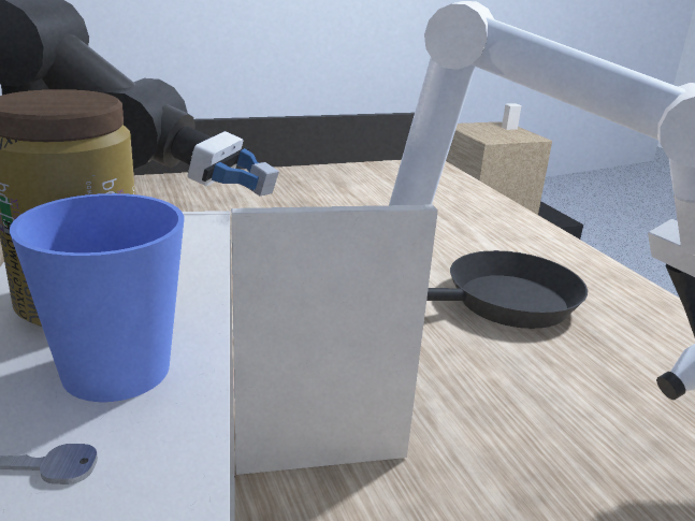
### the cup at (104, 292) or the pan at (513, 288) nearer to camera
The cup

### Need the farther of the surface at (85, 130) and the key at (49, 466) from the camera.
The surface at (85, 130)

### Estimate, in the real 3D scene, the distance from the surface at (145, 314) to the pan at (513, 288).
Roughly 97.2 centimeters

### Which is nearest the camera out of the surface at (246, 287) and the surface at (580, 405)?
The surface at (246, 287)

